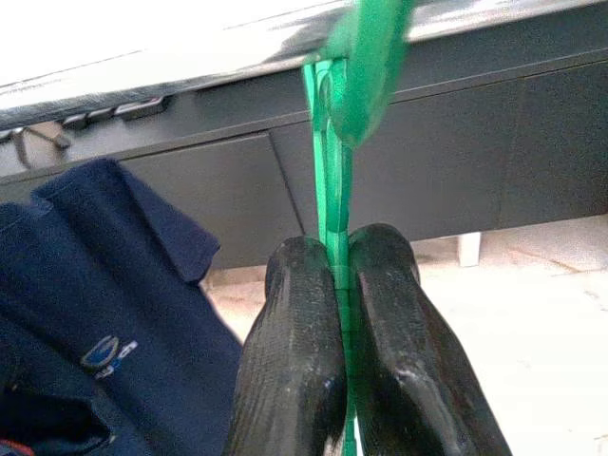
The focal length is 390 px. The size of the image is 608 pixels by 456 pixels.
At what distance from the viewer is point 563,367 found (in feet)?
2.493

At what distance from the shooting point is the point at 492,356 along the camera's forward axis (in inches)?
31.34

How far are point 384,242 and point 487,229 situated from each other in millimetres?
732

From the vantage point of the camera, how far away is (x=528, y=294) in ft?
2.838

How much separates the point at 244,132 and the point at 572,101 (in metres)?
0.463

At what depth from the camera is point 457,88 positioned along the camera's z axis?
522 millimetres

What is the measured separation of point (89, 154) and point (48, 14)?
663mm

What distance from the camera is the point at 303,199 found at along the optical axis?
0.691 meters

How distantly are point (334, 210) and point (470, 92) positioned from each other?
519 millimetres

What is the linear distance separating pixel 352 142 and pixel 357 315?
1.26 inches

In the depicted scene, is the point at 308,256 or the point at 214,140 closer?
the point at 308,256

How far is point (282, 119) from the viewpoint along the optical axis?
56.1 centimetres

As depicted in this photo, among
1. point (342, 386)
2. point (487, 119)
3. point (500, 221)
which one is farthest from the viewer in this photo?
point (500, 221)

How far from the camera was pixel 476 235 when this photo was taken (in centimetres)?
85.2

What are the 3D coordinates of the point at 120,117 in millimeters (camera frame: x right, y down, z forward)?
(-326, -187, 655)

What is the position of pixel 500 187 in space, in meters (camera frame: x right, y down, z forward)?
(0.322, -0.067, 0.659)

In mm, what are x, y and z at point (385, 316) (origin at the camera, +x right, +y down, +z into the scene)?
(12, 15, 63)

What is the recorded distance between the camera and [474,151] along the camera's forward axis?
1.976ft

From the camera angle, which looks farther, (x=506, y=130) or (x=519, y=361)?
(x=519, y=361)

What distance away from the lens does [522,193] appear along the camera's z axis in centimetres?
66.6

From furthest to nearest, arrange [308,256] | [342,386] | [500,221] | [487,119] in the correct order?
[500,221] → [487,119] → [308,256] → [342,386]

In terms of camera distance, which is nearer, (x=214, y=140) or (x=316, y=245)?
(x=316, y=245)

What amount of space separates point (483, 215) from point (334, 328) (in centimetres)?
72.2
